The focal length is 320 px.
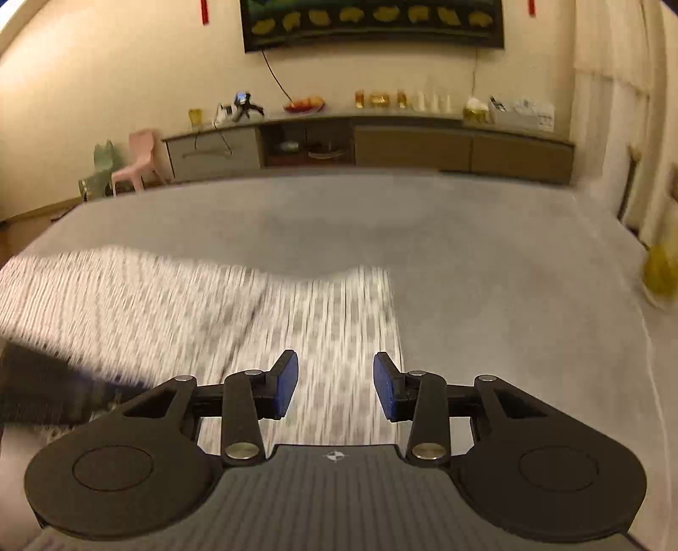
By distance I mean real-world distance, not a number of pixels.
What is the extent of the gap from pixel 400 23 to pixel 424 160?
76.3cm

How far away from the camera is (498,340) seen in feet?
0.882

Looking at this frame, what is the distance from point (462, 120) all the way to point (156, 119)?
191.4 centimetres

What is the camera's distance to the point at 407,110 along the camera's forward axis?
4.678ft

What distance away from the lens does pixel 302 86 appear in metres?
1.529

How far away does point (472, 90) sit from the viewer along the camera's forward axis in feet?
4.618

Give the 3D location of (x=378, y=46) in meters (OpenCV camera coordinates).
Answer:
(0.199, -1.291, 1.329)

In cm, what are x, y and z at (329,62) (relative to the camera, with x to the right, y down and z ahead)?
(-6.4, -123.5, 142.2)

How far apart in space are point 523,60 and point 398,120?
877mm

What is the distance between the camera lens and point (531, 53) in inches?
45.13

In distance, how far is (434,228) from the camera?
428 millimetres

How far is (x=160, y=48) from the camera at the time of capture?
1339 millimetres

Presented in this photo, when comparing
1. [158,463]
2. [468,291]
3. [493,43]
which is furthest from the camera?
[493,43]

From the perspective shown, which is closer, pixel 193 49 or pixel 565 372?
pixel 565 372

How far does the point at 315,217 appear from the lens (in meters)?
0.469

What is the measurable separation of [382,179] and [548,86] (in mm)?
1607

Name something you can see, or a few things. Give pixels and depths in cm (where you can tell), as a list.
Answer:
- pink chair (140, 161): 178.2 cm
- garment (212, 305)
- long low cabinet (382, 144): 139.5 cm

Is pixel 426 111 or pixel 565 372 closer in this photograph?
pixel 565 372
